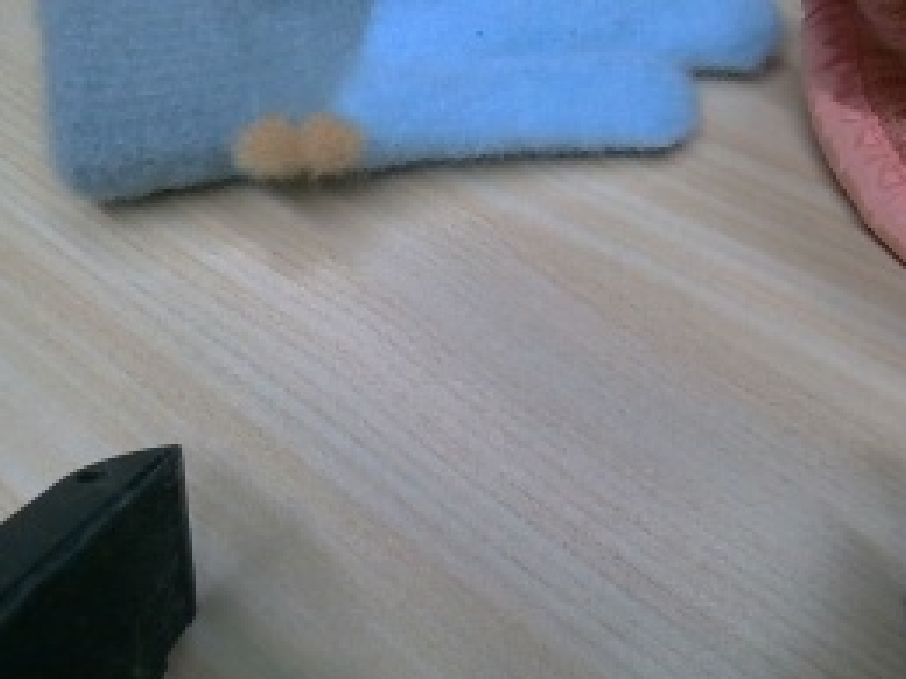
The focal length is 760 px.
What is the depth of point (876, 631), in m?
0.097
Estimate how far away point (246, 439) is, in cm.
11.0
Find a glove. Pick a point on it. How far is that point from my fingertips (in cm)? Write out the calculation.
Where the fingertips would meet: at (534, 463), depth ≈ 11.2 cm
Glove: at (204, 89), depth ≈ 12.4 cm
Forward = object depth - fingertip depth = 12.4 - 11.2 = 1.2 cm
Right of the fingertips ≈ -5.3 cm
Down from the fingertips ≈ -6.1 cm
Total distance = sqrt(forward^2 + right^2 + down^2) = sqrt(1.2^2 + (-5.3)^2 + (-6.1)^2) = 8.2 cm
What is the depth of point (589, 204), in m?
0.130
